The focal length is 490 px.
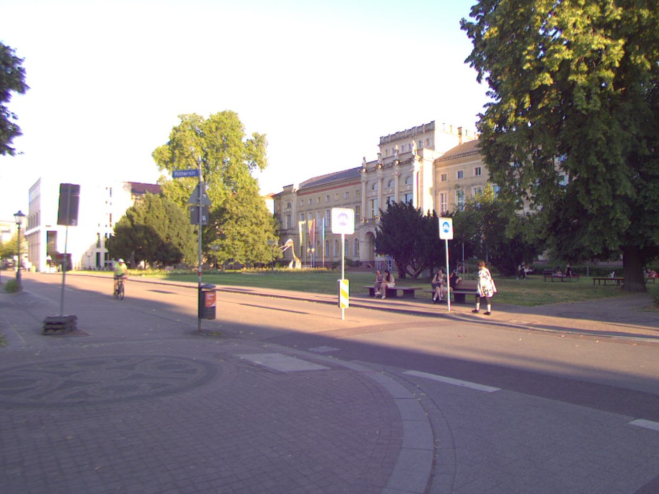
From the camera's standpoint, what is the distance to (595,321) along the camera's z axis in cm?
1286

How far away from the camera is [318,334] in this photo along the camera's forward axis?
10.8m

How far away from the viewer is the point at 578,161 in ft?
83.0

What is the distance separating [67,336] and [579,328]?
11.8 metres

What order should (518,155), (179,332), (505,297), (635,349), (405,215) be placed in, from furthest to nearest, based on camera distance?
(405,215)
(518,155)
(505,297)
(179,332)
(635,349)

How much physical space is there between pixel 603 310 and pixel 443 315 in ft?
17.4

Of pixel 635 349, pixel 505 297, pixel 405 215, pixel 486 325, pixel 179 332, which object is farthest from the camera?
pixel 405 215

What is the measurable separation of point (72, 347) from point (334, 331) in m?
5.20

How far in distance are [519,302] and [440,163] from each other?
6401 cm

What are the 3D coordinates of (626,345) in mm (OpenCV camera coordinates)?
(5536, 1768, 8842)

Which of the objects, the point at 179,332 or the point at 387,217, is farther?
the point at 387,217

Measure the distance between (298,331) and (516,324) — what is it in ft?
20.3

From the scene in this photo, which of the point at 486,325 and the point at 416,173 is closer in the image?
the point at 486,325

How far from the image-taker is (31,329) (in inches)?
416

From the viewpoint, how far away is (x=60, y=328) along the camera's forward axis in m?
10.1

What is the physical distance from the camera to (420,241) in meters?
29.8

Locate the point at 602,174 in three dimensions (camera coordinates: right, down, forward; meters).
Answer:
(11.79, -3.01, 20.66)

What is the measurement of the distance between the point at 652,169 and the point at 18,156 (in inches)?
902

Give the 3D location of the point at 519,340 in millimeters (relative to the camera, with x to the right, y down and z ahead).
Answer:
(3699, 1744, 9304)

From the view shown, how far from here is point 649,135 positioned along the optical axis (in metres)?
21.4

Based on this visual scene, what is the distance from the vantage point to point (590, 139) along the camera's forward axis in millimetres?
20973

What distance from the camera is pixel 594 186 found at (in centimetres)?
2089
